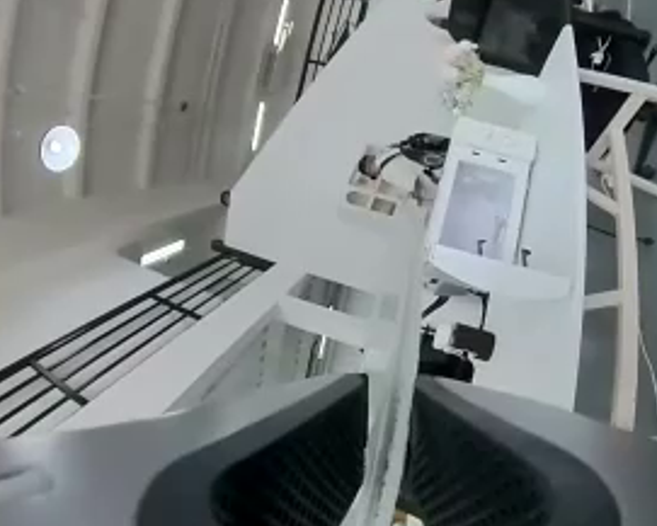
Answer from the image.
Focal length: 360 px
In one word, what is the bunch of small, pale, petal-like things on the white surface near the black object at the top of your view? Flowers
What's the depth to the spot near 486,204? A rough figure will do. around 37 inches
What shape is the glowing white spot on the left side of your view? Round
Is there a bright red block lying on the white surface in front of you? No, there isn't
